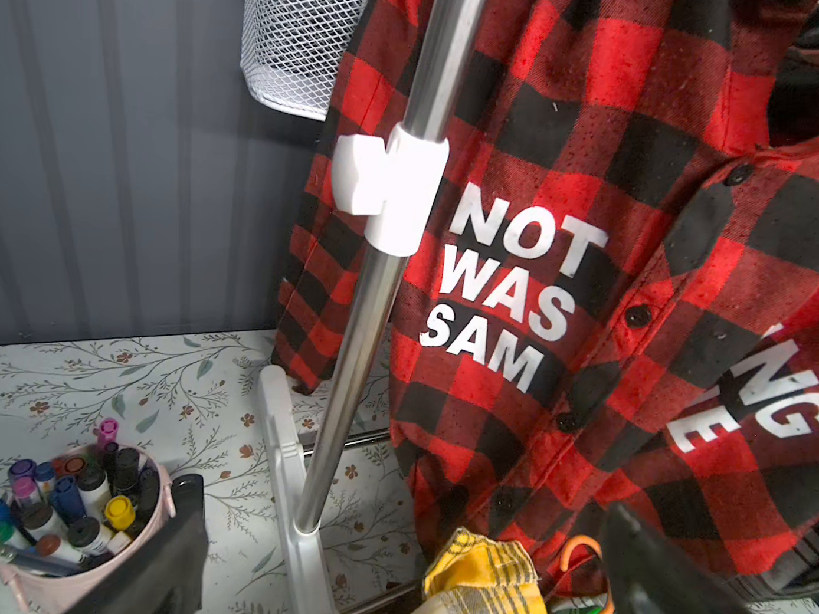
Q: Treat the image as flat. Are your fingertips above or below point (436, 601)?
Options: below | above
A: above
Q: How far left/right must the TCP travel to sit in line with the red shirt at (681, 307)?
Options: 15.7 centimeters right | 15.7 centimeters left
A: 15.7 centimeters right
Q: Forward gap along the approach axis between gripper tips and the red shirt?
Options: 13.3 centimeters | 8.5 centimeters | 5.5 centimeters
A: 13.3 centimeters
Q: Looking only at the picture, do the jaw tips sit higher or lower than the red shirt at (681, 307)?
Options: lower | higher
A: lower
